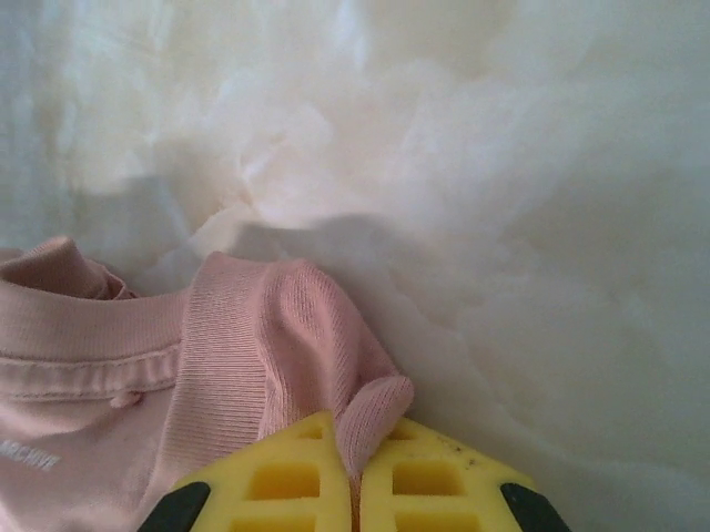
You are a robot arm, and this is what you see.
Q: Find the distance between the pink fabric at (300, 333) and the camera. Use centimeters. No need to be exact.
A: Around 9 cm.
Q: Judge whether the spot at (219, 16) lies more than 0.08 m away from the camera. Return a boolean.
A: true
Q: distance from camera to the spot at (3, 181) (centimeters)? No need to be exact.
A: The spot at (3, 181) sits about 25 cm away.
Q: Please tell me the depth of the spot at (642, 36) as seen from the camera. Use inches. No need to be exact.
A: The depth is 3 in.
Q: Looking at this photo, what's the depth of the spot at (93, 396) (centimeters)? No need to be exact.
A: I'd say 12 cm.
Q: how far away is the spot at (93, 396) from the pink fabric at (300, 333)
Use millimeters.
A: Somewhere around 68 mm.
